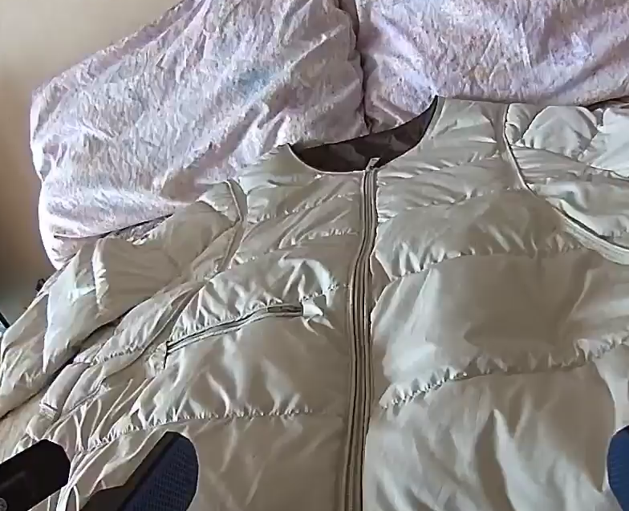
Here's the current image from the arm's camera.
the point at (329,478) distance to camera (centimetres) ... 22
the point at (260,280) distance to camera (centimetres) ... 38
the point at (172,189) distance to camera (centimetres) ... 71
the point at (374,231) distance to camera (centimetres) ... 42
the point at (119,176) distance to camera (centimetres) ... 75
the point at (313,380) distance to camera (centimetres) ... 28
